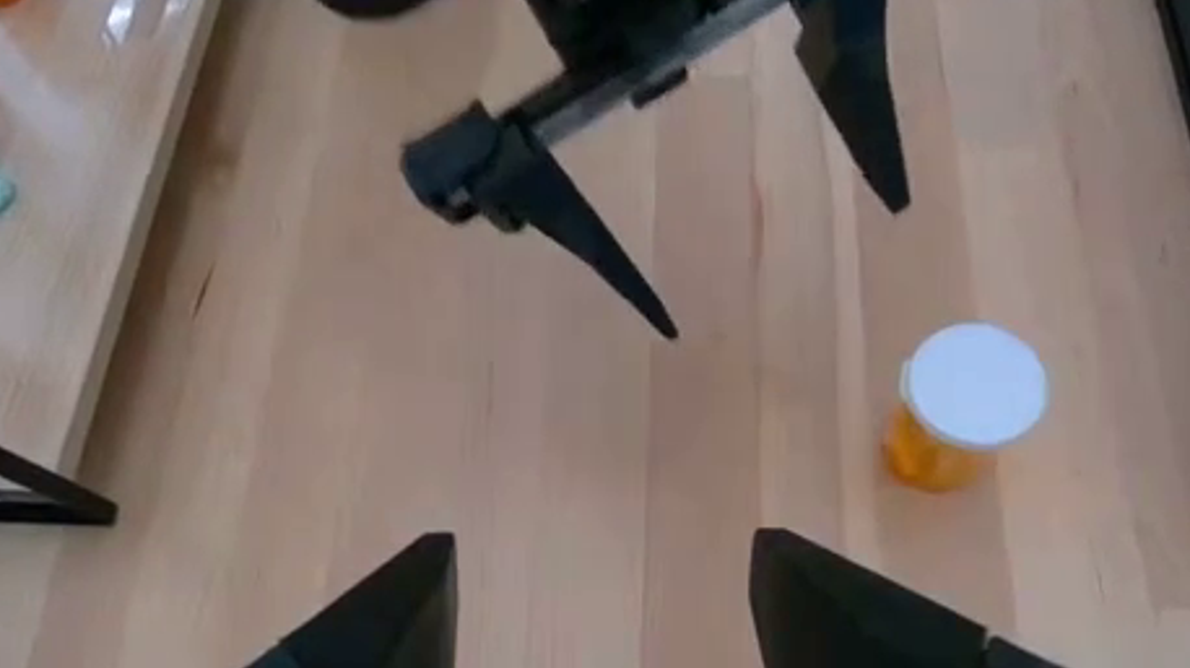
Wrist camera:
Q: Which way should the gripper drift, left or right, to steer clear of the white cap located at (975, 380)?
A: left
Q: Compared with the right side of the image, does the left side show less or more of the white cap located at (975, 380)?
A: less
